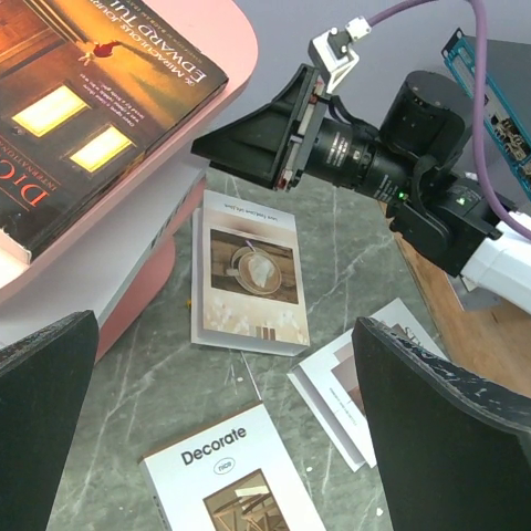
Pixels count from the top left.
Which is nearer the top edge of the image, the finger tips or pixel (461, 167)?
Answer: pixel (461, 167)
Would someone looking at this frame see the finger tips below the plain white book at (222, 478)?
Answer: no
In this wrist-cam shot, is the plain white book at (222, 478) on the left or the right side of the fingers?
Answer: left
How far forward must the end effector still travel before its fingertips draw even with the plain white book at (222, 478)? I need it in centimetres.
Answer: ~7.1 centimetres
